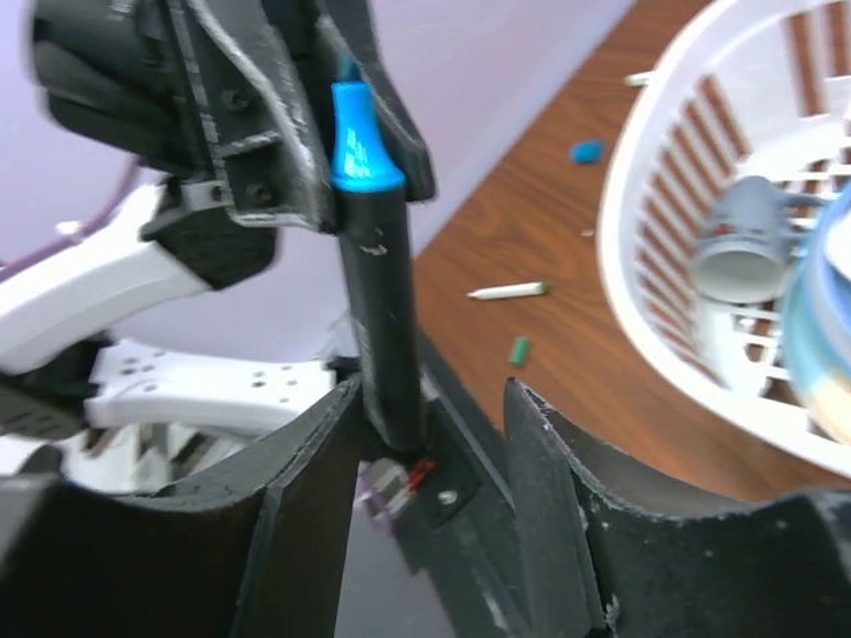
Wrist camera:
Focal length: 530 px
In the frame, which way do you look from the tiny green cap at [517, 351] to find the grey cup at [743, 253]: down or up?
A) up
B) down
A
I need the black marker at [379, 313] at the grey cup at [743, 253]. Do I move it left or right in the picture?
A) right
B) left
A
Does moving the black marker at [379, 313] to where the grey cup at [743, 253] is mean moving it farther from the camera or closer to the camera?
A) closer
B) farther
B
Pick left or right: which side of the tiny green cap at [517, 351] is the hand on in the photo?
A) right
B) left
B
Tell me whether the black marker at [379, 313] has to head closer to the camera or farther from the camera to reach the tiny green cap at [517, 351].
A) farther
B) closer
A
